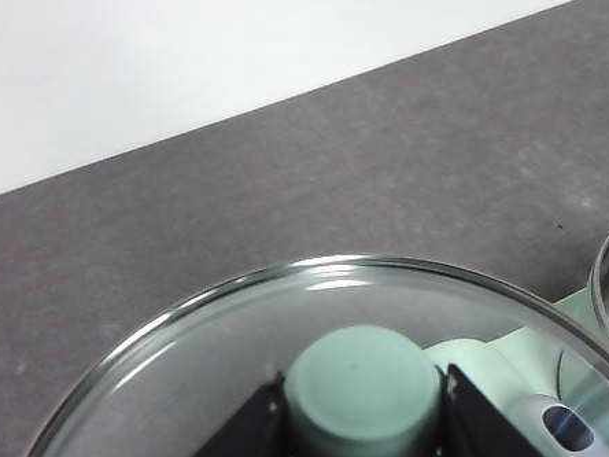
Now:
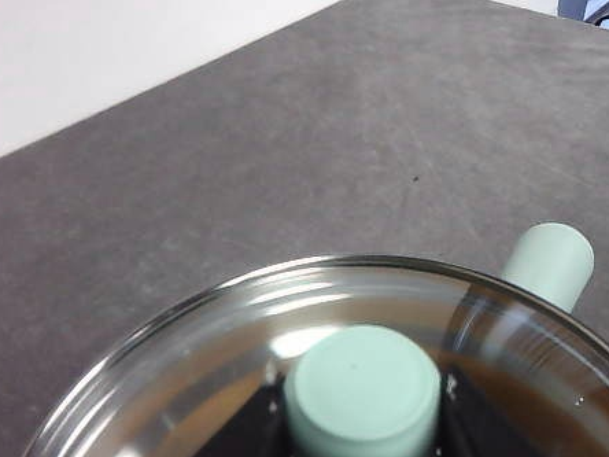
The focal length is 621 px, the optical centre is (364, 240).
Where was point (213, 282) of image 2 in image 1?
[569, 177]
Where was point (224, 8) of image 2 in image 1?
out of view
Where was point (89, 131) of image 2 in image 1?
[478, 44]
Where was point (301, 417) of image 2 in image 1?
moved
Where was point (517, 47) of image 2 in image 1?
out of view
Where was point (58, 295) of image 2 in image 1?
[466, 160]
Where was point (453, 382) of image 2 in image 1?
on the gripper
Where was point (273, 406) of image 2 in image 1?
on the gripper
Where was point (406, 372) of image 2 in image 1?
moved
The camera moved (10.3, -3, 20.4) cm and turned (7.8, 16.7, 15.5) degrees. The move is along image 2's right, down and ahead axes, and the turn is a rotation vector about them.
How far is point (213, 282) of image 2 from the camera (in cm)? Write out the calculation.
In image 1: (569, 177)
Lens distortion: small
Without the rotation = (569, 177) rotated by (-7.8, -16.7, -15.5) degrees = (370, 236)
Disparity in x = 370 - 213 = 157 px
Pixels from centre = 370 - 364 = 6 px
Depth = (focal length * move right - pixels from centre * move ahead) / disparity = (621 * 10.3 - 6 * 20.4) / 157 = (6396.3 - 122.4) / 157 = 6273.9 / 157 = 40.0 cm
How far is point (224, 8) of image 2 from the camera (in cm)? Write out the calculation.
In image 1: out of view, so can't triangulate
Depth: about 63.6 cm
